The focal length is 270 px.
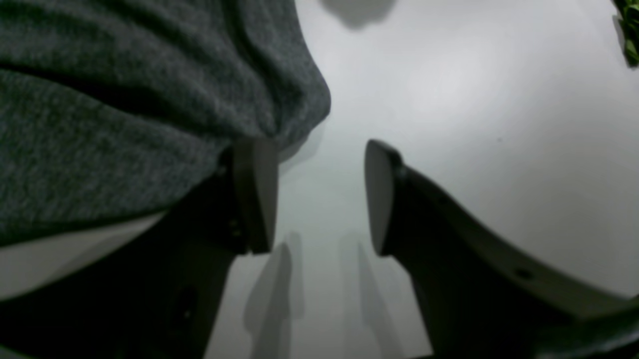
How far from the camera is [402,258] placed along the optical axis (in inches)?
3.50

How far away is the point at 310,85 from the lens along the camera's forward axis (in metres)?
0.16

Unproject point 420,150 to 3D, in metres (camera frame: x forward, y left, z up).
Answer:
(0.202, -0.074, 0.022)

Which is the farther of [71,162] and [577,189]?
[577,189]

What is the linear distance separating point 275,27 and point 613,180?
13.93 inches

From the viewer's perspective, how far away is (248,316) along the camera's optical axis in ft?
0.51

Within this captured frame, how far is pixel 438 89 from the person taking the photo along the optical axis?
21.4cm

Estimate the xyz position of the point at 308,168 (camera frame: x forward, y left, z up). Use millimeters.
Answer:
(176, 7, 7)

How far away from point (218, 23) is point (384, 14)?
0.398 feet

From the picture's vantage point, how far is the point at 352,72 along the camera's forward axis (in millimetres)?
193

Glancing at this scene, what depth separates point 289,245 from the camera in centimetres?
16.7

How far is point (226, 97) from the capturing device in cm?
15.4

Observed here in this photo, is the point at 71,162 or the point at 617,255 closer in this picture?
the point at 71,162

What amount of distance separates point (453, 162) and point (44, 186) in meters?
0.25

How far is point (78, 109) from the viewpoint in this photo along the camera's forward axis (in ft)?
0.42

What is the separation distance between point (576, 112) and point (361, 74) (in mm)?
232

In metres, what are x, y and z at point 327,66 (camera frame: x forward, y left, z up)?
(0.187, -0.005, 0.078)

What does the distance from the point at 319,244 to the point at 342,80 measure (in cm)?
11.2

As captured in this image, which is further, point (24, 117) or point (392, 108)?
point (392, 108)

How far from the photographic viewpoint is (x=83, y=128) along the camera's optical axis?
0.426 feet

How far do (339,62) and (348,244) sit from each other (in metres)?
0.12
